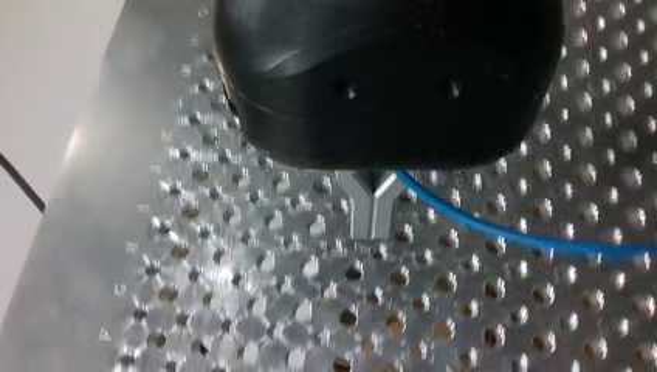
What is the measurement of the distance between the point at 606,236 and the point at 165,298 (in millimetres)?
198

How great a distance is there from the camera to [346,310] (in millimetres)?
205

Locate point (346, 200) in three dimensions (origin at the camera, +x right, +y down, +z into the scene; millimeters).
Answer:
(6, 0, 222)

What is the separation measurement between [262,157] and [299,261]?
56 millimetres

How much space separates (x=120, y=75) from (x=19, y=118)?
0.196 feet

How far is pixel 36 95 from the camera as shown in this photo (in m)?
0.261

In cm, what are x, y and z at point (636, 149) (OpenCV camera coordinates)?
(14.2, -2.4, 22.2)

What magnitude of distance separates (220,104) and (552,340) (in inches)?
7.51

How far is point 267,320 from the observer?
0.675ft

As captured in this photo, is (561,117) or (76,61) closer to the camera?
(561,117)

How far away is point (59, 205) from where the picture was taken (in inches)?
9.12

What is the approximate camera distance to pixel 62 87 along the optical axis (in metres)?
0.261

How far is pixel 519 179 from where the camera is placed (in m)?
0.221

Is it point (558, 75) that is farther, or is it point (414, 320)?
point (558, 75)

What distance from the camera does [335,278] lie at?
0.210 metres

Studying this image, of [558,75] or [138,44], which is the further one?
[138,44]

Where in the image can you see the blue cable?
(504, 236)

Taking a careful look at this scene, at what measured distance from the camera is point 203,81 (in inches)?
9.88
